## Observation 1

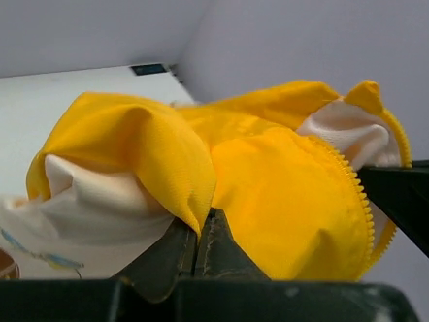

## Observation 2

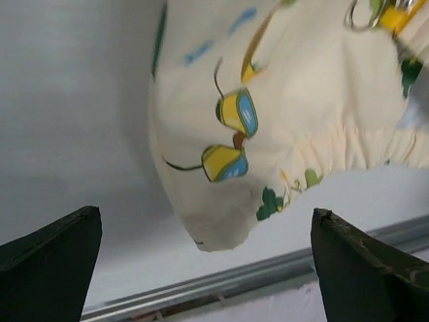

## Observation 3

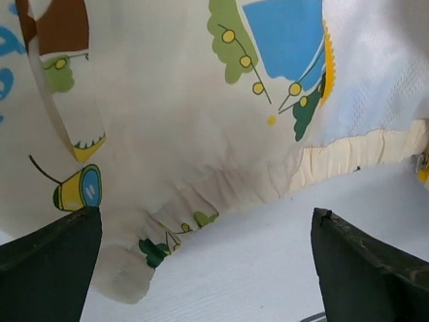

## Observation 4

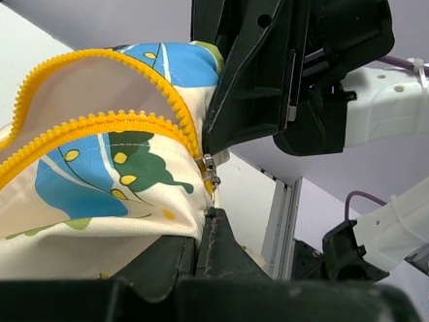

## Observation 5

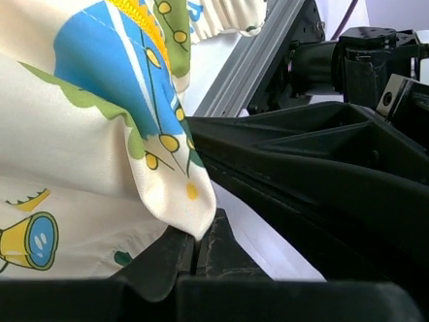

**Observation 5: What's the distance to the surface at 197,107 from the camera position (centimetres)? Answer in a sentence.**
I'd estimate 34.5cm.

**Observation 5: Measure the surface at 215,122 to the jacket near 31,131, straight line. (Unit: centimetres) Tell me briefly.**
Best guess: 7.1cm.

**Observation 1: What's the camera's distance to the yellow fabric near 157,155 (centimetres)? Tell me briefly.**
Roughly 13.0cm from the viewpoint.

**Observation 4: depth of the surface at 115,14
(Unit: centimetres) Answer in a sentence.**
I'd say 72.3cm.

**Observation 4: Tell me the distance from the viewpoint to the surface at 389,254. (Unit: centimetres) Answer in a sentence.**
Its depth is about 46.7cm.

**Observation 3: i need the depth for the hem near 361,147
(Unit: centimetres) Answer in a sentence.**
It's 24.2cm away.

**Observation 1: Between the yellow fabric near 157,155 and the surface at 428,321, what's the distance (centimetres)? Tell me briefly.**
Around 90.4cm, point to point.

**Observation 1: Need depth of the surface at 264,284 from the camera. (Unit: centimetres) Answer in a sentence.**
The surface at 264,284 sits about 3.4cm away.

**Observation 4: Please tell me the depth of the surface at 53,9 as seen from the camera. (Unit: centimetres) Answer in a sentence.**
Its depth is about 74.6cm.

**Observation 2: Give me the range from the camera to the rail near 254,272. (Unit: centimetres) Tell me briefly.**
About 28.6cm.

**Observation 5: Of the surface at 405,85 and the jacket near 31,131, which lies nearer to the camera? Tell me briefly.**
Closer: the jacket near 31,131

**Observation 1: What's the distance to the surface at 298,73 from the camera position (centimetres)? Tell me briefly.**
86.1cm, roughly.

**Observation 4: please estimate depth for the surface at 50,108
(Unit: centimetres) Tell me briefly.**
Approximately 16.8cm.

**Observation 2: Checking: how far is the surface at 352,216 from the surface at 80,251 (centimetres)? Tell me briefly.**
Around 23.4cm, point to point.

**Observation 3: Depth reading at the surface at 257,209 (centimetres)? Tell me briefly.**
About 24.4cm.

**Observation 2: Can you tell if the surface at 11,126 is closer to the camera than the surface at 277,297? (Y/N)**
Y.

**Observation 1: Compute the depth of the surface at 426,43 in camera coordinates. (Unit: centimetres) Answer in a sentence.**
The surface at 426,43 sits about 68.7cm away.

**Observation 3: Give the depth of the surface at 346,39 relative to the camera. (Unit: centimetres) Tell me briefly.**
20.4cm or so.

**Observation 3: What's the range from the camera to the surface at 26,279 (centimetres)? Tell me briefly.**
About 9.4cm from the camera.

